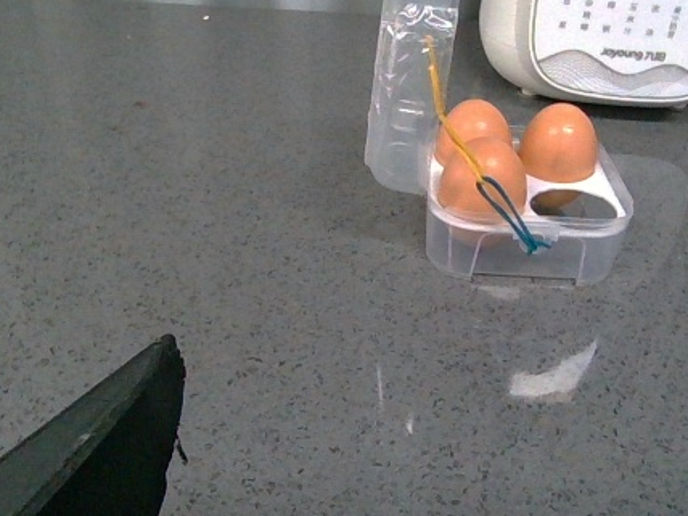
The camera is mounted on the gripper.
Is it a move to the right to line the TCP up with the egg seen at (475,119)? Answer: yes
How far into the scene is the egg seen at (475,119), counting from the camera, in meters? Answer: 0.328
